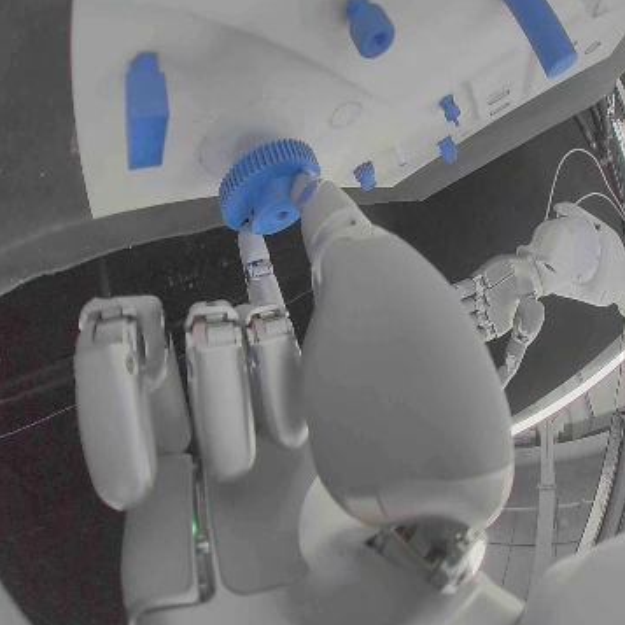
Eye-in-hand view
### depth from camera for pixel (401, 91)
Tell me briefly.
0.106 meters or so.

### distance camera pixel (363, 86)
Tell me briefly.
Roughly 0.094 meters from the viewpoint.

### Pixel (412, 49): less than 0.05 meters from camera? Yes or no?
No

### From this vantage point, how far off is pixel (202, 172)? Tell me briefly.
Maybe 0.126 meters.

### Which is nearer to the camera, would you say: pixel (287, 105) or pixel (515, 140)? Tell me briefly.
Pixel (287, 105) is in front.

